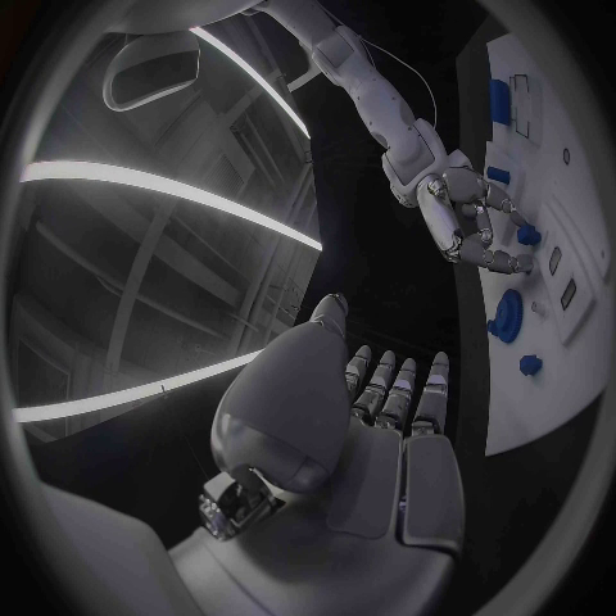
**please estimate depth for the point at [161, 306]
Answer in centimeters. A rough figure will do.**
171 centimeters.

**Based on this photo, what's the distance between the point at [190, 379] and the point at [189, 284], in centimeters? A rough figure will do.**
110 centimeters.

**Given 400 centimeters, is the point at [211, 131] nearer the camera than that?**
Yes.

